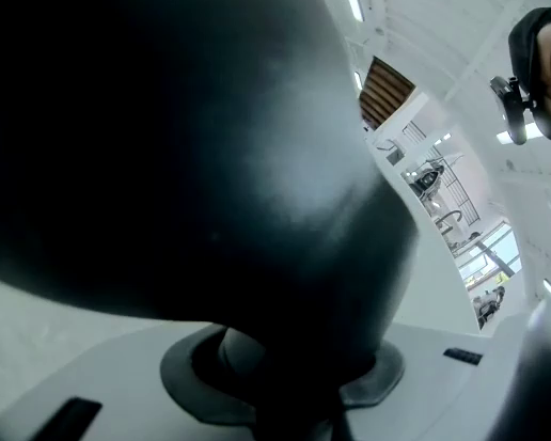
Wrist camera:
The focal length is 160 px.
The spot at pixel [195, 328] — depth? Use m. Estimated at 0.364 m.
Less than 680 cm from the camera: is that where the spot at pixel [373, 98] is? Yes.
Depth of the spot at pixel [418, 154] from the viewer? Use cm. Around 271.3 cm.
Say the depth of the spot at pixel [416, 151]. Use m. Depth: 2.708 m.
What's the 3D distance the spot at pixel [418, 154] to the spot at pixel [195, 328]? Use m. 4.451 m or so.
